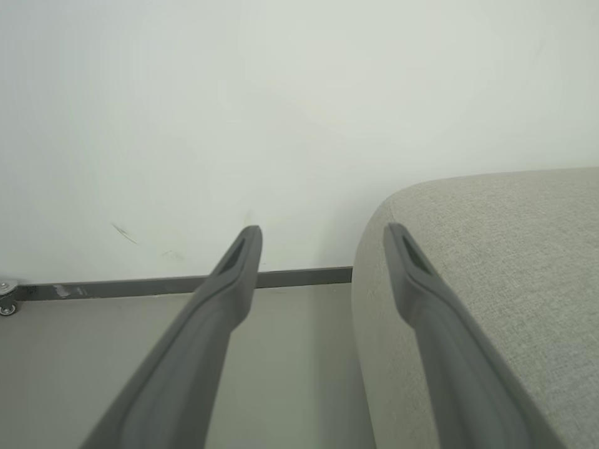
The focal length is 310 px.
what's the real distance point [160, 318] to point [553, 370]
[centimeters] The distance is about 72.5 centimeters.
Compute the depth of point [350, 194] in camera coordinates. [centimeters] Roughly 64.3 centimeters.
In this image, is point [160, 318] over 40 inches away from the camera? no
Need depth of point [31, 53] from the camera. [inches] Somewhere near 20.5 inches.
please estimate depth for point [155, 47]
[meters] Depth: 0.517 meters.
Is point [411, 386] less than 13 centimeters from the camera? no
